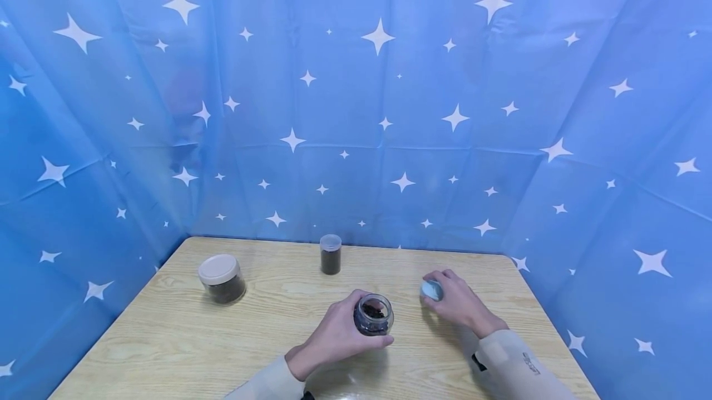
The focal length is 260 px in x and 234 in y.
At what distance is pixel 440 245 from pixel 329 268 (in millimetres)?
341

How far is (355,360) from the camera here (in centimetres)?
53.7

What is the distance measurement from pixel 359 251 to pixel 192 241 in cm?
50.9

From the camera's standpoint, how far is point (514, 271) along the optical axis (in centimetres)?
74.8

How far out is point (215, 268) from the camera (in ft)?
1.898

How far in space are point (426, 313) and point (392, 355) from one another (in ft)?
0.450

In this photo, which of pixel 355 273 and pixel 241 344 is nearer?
pixel 241 344

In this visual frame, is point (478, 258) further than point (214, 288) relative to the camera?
Yes

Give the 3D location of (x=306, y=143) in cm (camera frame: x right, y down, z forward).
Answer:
(-9.9, -15.0, 62.6)

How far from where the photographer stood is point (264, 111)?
0.581m

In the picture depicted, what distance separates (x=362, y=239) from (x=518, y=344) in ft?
1.472

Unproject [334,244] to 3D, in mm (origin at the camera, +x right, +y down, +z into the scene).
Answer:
(-35, 125, 666)

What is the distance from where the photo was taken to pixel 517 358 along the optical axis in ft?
1.373

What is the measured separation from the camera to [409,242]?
789 millimetres

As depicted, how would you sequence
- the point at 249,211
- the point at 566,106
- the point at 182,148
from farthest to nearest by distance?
the point at 249,211 > the point at 182,148 > the point at 566,106

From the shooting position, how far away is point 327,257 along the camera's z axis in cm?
68.5

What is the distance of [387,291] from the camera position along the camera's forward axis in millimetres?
661

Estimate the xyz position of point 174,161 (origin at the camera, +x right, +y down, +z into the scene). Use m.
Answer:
(-0.452, -0.112, 0.683)

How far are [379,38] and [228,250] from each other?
70.5 cm

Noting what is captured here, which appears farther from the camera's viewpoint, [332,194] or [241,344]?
[332,194]

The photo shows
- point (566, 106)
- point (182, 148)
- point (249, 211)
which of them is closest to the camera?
point (566, 106)

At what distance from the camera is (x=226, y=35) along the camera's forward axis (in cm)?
50.3

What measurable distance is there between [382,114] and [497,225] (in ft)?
1.592
